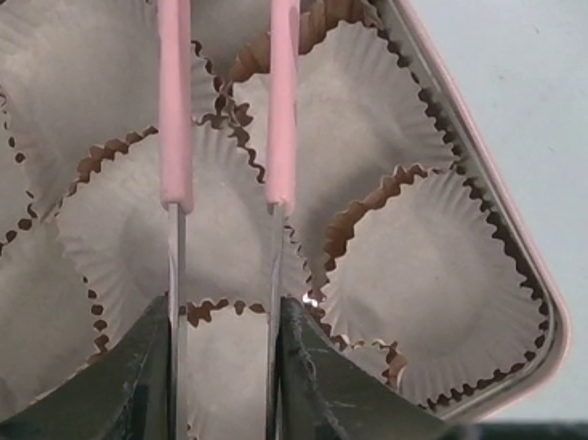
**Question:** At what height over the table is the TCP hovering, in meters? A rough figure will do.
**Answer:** ~0.08 metres.

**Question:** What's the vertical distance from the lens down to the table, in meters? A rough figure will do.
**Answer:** ~0.22 metres.

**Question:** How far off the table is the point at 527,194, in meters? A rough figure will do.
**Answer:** ~0.00 metres.

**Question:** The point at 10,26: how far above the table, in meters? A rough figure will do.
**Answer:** ~0.02 metres.

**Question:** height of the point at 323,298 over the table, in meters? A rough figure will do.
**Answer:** ~0.03 metres.

